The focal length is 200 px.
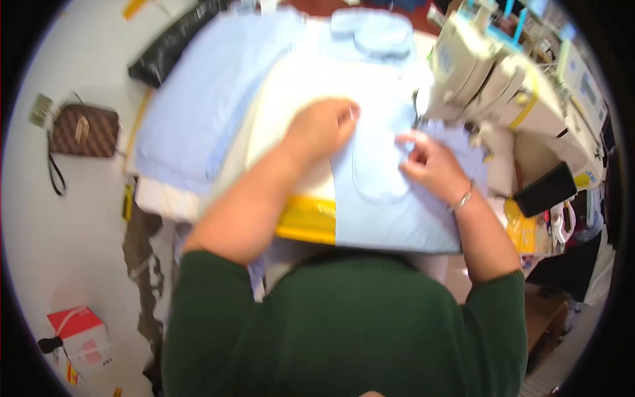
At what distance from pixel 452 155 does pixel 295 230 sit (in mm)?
262

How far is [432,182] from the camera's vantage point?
0.785 ft

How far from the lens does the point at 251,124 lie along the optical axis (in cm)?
34.0

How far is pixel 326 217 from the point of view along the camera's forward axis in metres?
0.305

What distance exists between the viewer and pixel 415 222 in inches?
11.46

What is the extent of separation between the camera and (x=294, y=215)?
320mm

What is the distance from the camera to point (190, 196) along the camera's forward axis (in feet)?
1.057

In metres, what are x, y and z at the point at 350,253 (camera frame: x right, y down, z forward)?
(0.078, 0.113, 0.396)

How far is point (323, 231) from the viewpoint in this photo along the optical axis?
303 mm

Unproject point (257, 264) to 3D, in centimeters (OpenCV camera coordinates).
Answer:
(-16.5, 20.4, 57.8)

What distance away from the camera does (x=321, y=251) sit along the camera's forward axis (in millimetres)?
408

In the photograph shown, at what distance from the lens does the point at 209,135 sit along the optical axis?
0.314 meters

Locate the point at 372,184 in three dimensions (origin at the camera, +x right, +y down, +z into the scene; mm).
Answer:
(94, -19, 305)

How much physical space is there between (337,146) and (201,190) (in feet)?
0.795
